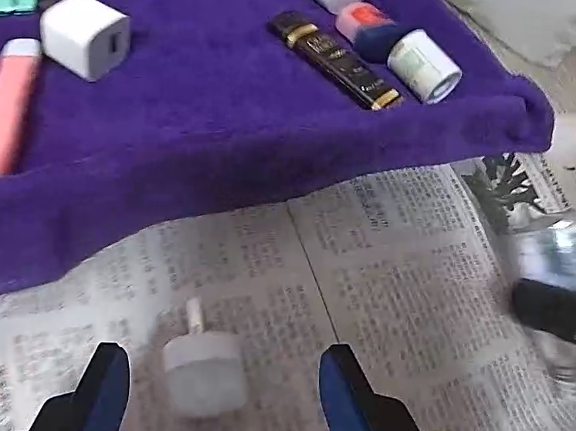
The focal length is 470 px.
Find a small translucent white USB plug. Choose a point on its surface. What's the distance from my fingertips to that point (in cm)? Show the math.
Where the fingertips would meet: at (223, 357), depth ≈ 13.1 cm
Small translucent white USB plug: at (204, 374), depth ≈ 13.4 cm
Ahead = object depth − fingertip depth = 13.4 − 13.1 = 0.3 cm
Right of the fingertips ≈ -0.5 cm
Down from the fingertips ≈ 0.6 cm
Total distance = √(ahead² + right² + down²) = √(0.3² + (-0.5)² + 0.6²) = 0.8 cm
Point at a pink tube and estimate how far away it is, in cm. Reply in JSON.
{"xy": [4, 108], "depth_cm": 16.5}
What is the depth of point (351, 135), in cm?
16.7
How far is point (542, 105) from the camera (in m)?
0.215
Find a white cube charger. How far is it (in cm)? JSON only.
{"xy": [85, 35], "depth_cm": 17.4}
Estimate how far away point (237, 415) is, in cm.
14.4
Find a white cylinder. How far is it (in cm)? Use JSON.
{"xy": [424, 63], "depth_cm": 21.6}
